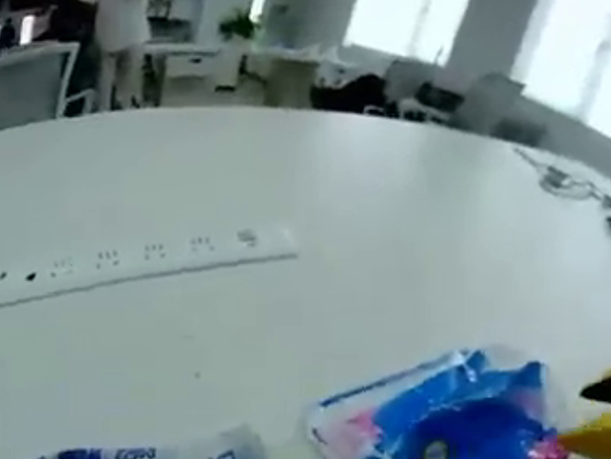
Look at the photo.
estimated depth of the spot at pixel (337, 404): 207 mm.
farther from camera (the spot at pixel (203, 21) vs the spot at pixel (353, 162)): The spot at pixel (203, 21).
spatial distance the spot at pixel (203, 21) to the spot at pixel (353, 162): 5017 mm.
est. distance the spot at pixel (433, 171) to the spot at pixel (210, 420): 564 mm.
closest between the spot at pixel (433, 171) and the spot at pixel (327, 257): The spot at pixel (327, 257).
farther one between the spot at pixel (127, 201) and the spot at pixel (210, 420): The spot at pixel (127, 201).
